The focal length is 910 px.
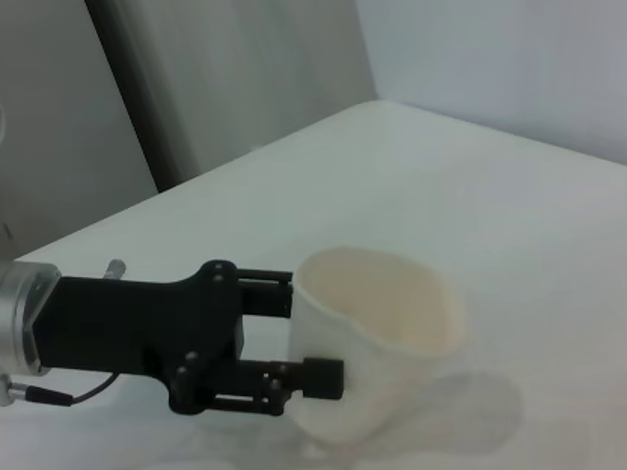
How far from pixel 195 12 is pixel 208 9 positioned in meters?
0.07

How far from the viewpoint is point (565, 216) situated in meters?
0.61

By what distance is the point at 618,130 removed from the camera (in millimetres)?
649

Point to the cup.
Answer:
[377,339]

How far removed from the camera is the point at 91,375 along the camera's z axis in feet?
1.89

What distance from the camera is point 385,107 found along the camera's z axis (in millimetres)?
880

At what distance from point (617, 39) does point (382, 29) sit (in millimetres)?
276

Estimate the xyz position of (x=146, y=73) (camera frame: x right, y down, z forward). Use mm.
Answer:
(-403, -392, 2201)

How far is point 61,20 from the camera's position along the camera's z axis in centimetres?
212.8

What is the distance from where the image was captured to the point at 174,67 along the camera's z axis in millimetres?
2004

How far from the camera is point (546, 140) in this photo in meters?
0.72

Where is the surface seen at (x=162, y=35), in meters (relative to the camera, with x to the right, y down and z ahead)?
(-0.329, -0.434, 1.984)

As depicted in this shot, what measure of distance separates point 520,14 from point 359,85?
68.8cm

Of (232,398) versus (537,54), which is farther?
(537,54)

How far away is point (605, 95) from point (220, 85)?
4.096 ft

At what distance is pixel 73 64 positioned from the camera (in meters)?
2.16

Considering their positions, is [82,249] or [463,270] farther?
[82,249]

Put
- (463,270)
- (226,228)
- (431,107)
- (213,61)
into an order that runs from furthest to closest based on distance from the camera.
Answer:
(213,61), (431,107), (226,228), (463,270)
